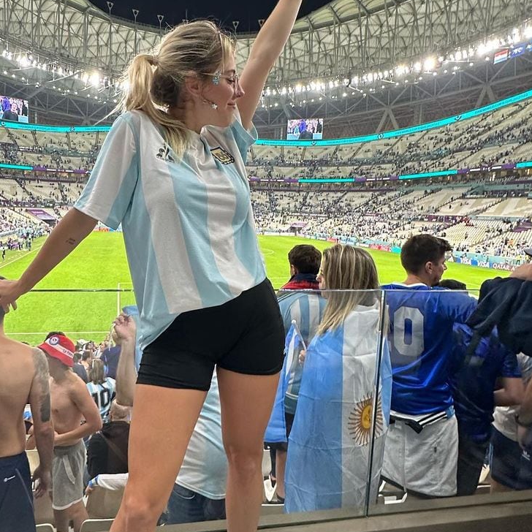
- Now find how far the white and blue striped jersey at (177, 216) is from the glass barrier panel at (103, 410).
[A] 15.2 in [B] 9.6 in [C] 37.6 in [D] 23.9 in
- [C] 37.6 in
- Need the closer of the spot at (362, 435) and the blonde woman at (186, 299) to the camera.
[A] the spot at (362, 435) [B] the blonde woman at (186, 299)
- [B] the blonde woman at (186, 299)
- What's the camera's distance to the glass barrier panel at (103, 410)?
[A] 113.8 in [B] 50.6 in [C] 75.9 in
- [C] 75.9 in
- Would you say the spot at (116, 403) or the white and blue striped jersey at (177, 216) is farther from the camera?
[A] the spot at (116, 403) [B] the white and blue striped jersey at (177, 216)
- [A] the spot at (116, 403)
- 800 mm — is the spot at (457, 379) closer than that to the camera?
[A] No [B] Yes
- [A] No
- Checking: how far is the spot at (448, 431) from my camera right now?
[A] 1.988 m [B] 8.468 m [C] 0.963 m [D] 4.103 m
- [A] 1.988 m
